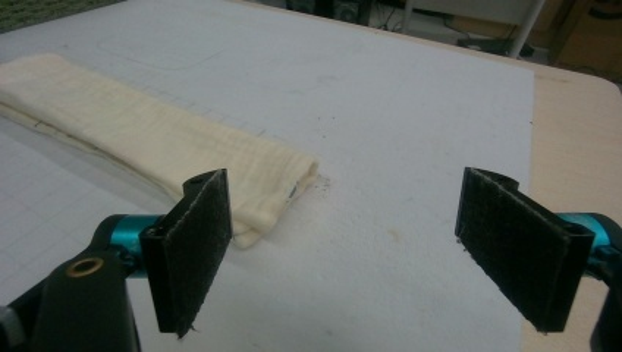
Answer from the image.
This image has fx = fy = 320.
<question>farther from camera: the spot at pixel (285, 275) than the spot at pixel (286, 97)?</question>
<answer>no</answer>
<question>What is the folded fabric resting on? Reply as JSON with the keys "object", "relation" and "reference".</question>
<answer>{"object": "folded cream cloth", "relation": "on", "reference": "white table covering"}</answer>
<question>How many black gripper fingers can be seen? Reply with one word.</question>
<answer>Two</answer>
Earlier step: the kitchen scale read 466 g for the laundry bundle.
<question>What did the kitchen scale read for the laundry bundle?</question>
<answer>466 g</answer>
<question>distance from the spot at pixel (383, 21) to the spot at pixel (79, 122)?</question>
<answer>about 244.2 centimetres</answer>
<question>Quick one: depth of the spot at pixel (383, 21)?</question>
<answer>about 230.8 centimetres</answer>
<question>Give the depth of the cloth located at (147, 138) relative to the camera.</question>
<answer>about 23.0 centimetres</answer>
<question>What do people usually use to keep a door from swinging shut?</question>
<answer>A doorstop</answer>
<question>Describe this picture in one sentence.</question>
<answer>A folded cream cloth lies on a white-covered table in front of the two open black fingers of a gripper.</answer>
